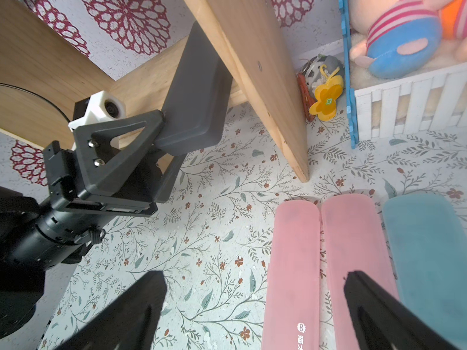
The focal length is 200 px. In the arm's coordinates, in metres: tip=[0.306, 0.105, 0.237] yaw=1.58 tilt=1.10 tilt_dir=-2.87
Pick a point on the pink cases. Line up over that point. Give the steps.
Pink cases: at (293, 257)
Where the gripper would land: (332, 300)
Error right in the image ≈ -0.047 m
Error up in the image ≈ 0.051 m
Image right, in the arm's axes = (cos(yaw), sin(yaw)) = (cos(1.58), sin(1.58)) = (-0.009, 1.000)
Image up, in the arm's axes = (-sin(yaw), cos(yaw)) = (-1.000, -0.009)
Move = error right × image right + error up × image up = -0.047 × (-0.009, 1.000) + 0.051 × (-1.000, -0.009) = (-0.051, -0.047) m
New position = tip + move = (0.306, 0.105) + (-0.051, -0.047) = (0.255, 0.058) m
Distance to move = √((-0.051)² + (-0.047)²) = 0.069 m
Lined up before the move (within 0.02 m)? 0.069 ≥ 0.02, so no
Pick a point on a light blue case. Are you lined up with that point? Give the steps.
Light blue case: at (431, 257)
Where the gripper would land: (332, 300)
Error right in the image ≈ 0.122 m
Error up in the image ≈ 0.040 m
Image right, in the arm's axes = (cos(yaw), sin(yaw)) = (cos(1.58), sin(1.58)) = (-0.009, 1.000)
Image up, in the arm's axes = (-sin(yaw), cos(yaw)) = (-1.000, -0.009)
Move = error right × image right + error up × image up = 0.122 × (-0.009, 1.000) + 0.040 × (-1.000, -0.009) = (-0.041, 0.122) m
New position = tip + move = (0.306, 0.105) + (-0.041, 0.122) = (0.265, 0.227) m
Distance to move = √((-0.041)² + 0.122²) = 0.129 m
Lined up (within 0.02 m)? 0.129 ≥ 0.02, so no
